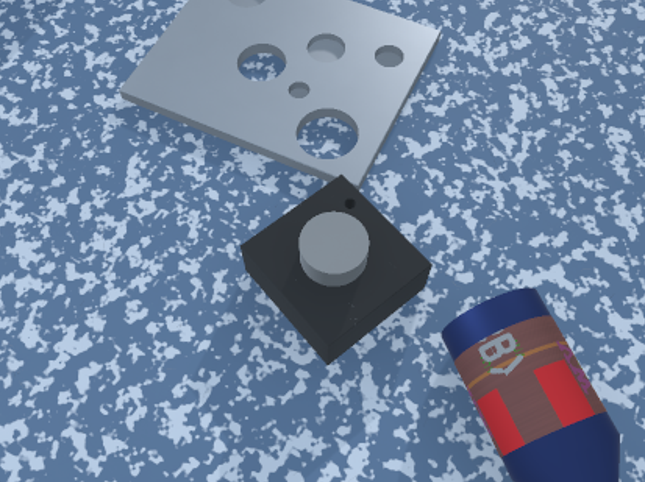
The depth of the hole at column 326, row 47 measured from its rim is 0.5 cm.
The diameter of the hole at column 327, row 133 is 3.7 cm.
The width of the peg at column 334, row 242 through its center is 3.4 cm.
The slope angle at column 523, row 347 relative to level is 5 deg.
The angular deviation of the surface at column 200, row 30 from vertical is 90 deg.
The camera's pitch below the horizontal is 62 deg.
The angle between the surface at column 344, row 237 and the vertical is 90 deg.
